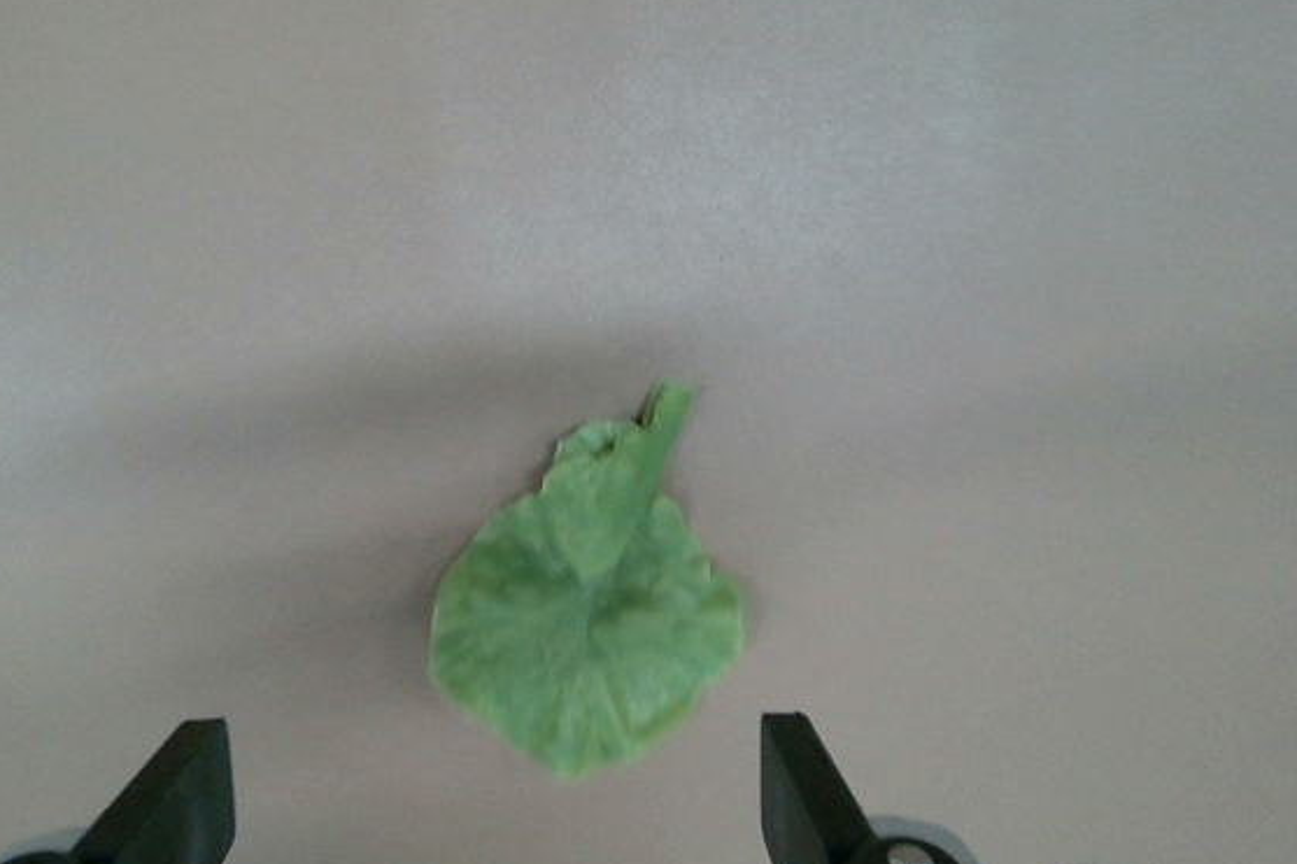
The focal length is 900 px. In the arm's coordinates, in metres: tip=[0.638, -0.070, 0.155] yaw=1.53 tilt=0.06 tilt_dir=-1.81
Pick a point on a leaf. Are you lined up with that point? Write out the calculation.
Leaf: at (590, 620)
Going straight down, the gripper lands at: (550, 517)
Gap right in the image ≈ 0.015 m
Gap up in the image ≈ -0.041 m
Image right, in the arm's axes = (cos(yaw), sin(yaw)) = (cos(1.53), sin(1.53)) = (0.041, 0.999)
Image up, in the arm's axes = (-sin(yaw), cos(yaw)) = (-0.999, 0.041)
Move = gap right × image right + gap up × image up = 0.015 × (0.041, 0.999) + (-0.041) × (-0.999, 0.041) = (0.042, 0.013) m
Goal = tip + move = (0.638, -0.070) + (0.042, 0.013) = (0.680, -0.057) m
Distance to move = √(0.042² + 0.013²) = 0.044 m
Lined up (within 0.02 m)? 0.044 ≥ 0.02, so no
